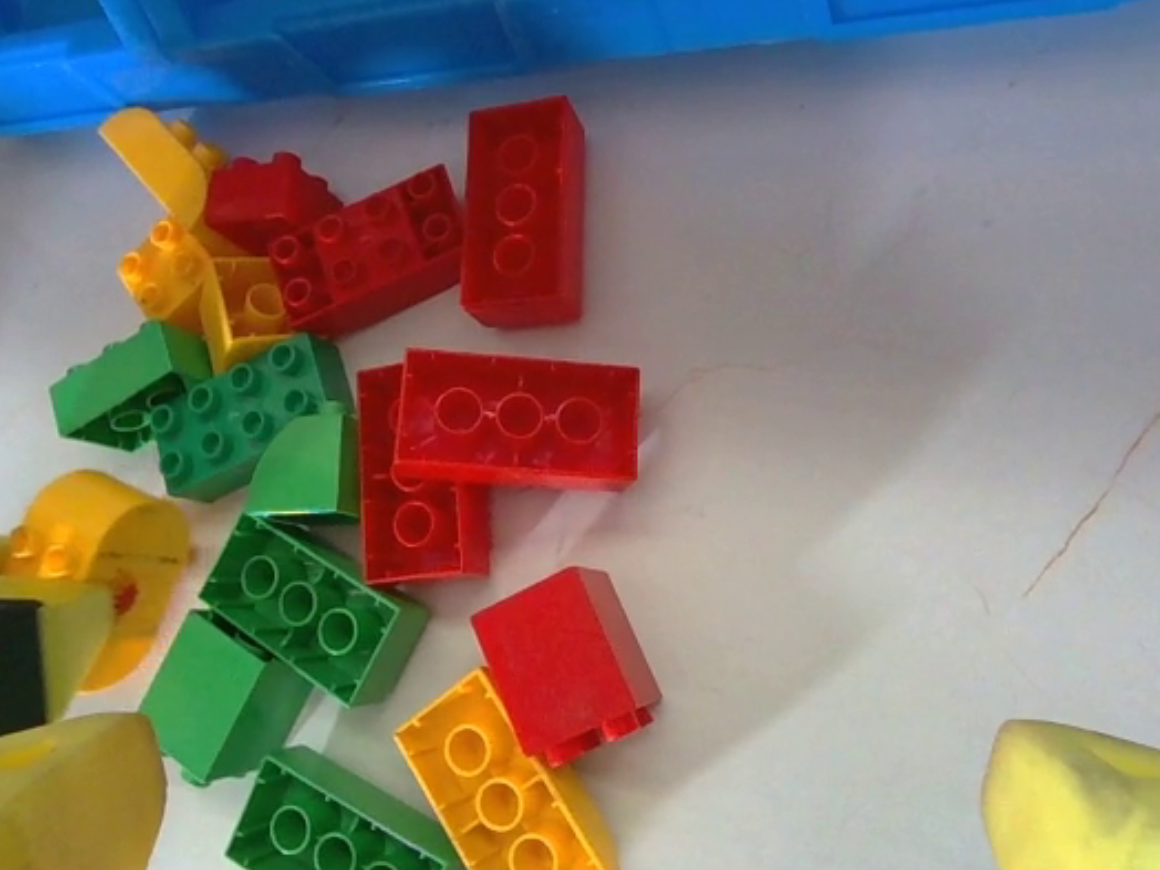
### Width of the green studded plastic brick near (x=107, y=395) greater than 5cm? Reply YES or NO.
NO

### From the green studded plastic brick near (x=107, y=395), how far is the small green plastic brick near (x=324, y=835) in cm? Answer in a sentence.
distance from the green studded plastic brick near (x=107, y=395) to the small green plastic brick near (x=324, y=835) is roughly 15.3cm

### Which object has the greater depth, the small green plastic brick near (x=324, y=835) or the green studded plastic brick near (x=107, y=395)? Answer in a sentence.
Between the small green plastic brick near (x=324, y=835) and the green studded plastic brick near (x=107, y=395), the greater distance from the camera belongs to the green studded plastic brick.

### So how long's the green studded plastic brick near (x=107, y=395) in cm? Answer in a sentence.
The longest visible dimension of the green studded plastic brick near (x=107, y=395) is 5.3cm.

